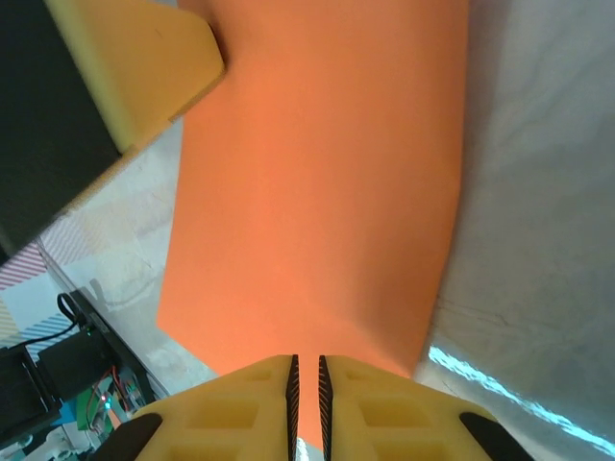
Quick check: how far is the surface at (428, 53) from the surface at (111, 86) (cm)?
My estimate is 6.2cm.
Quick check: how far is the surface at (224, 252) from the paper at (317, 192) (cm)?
My estimate is 6.0cm.
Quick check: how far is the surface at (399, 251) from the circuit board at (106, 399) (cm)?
My estimate is 48.3cm.
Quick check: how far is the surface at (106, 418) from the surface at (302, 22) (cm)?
My estimate is 51.0cm.
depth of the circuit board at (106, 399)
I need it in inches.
Close to 17.6in.
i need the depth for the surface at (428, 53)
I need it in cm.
Looks like 6.5cm.
